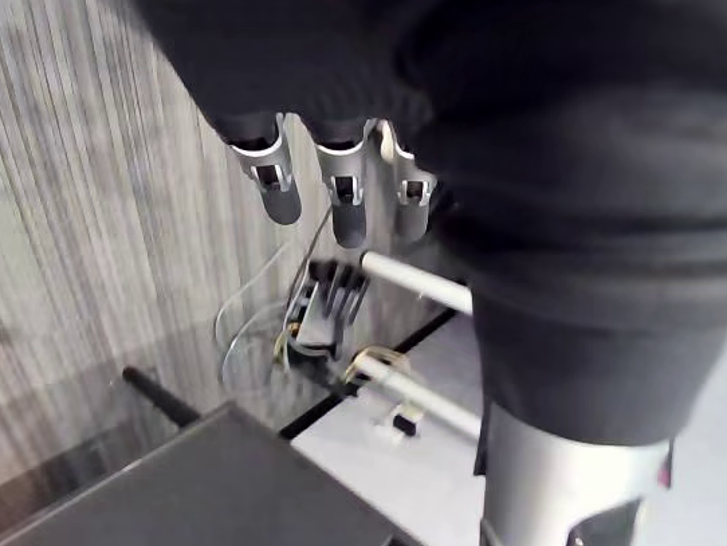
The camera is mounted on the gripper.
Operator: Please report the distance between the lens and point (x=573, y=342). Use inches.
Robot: Around 2.4 inches.
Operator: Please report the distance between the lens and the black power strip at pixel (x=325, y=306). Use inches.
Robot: Around 41.5 inches.
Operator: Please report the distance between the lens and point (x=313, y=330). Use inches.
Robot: Around 41.1 inches.
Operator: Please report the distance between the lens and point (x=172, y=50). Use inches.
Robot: Around 3.2 inches.
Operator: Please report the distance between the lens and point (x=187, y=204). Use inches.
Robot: Around 29.1 inches.
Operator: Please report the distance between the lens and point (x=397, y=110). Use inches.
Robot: Around 2.9 inches.
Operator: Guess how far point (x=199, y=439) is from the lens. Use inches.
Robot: Around 23.1 inches.
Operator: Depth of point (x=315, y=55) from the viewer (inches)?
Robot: Around 2.8 inches.
